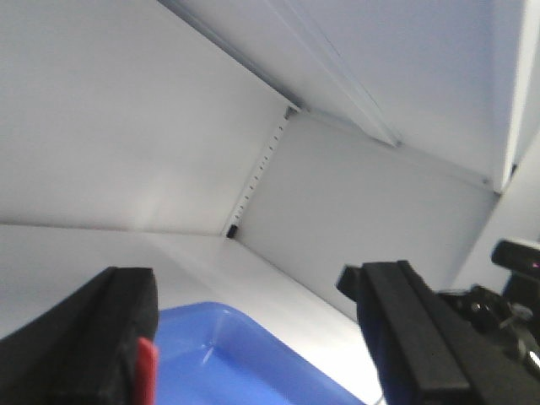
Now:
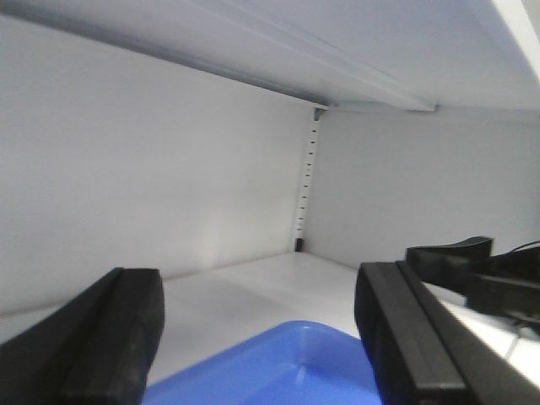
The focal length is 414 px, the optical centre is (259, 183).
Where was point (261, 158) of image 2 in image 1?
[223, 137]
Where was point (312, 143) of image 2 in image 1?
[275, 138]
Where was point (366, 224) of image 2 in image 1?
[301, 230]
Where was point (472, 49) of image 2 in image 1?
[462, 101]
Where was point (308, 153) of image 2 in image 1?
[268, 147]
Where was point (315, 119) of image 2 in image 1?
[285, 117]
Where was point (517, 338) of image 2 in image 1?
hidden
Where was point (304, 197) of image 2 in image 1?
[251, 188]
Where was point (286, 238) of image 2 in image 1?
[222, 222]
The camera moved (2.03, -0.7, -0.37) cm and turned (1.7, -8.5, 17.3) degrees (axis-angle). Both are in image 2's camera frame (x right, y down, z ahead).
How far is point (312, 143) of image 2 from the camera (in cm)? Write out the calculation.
Same point in image 1: (275, 138)
Lens distortion: small
Corrected for the turn = (275, 138) rotated by (-1.7, 8.5, -17.3) degrees = (324, 138)
Shift in x = 324 - 312 = 12 px
Pixels from centre = 324 - 259 = 65 px
Depth = (focal length * move right - pixels from centre * move ahead) / shift = (414 * 2.03 - 65 * (-0.37)) / 12 = (840.42 - (-24.05)) / 12 = 864.47 / 12 = 72.0 cm
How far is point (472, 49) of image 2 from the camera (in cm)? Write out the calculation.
Same point in image 1: (462, 101)
Lens distortion: small
Corrected for the turn = (462, 101) rotated by (-1.7, 8.5, -17.3) degrees = (506, 37)
Shift in x = 506 - 472 = 34 px
Pixels from centre = 506 - 259 = 247 px
Depth = (focal length * move right - pixels from centre * move ahead) / shift = (414 * 2.03 - 247 * (-0.37)) / 34 = (840.42 - (-91.39)) / 34 = 931.81 / 34 = 27.4 cm
